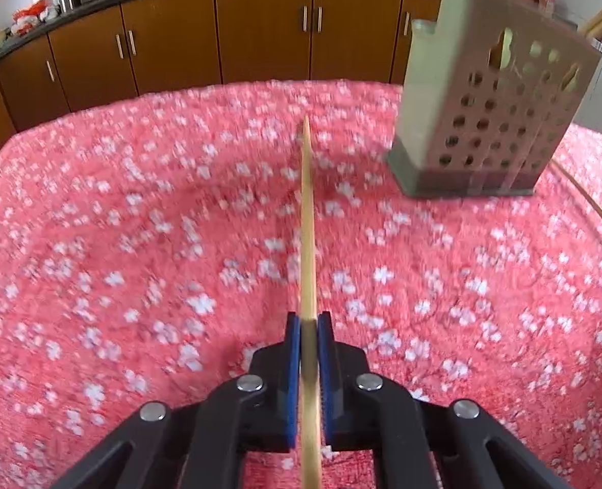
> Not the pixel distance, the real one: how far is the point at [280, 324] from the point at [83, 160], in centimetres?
about 24.0 centimetres
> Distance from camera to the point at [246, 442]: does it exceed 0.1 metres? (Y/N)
N
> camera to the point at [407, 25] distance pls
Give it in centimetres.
about 108.8 centimetres
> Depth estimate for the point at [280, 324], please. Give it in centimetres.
about 14.4 centimetres
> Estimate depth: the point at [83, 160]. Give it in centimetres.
about 23.2 centimetres
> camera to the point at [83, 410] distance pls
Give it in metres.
about 0.108 metres
